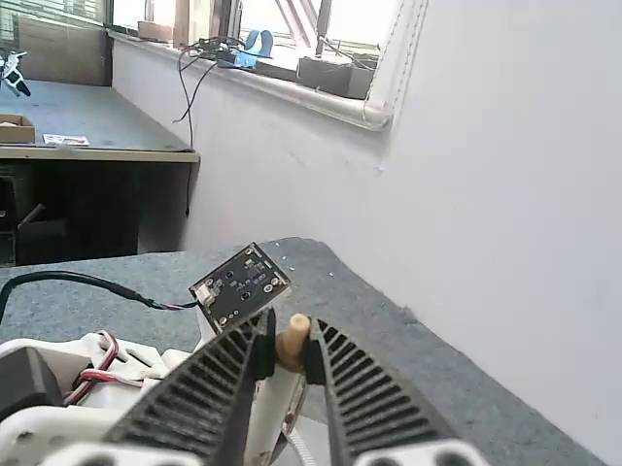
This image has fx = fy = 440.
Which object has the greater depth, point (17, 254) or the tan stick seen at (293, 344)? Point (17, 254)
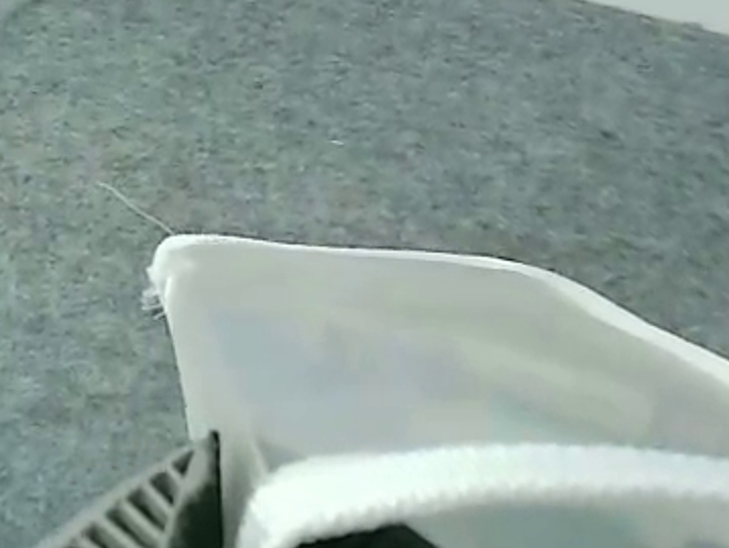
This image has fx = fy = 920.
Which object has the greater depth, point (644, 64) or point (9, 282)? Point (644, 64)
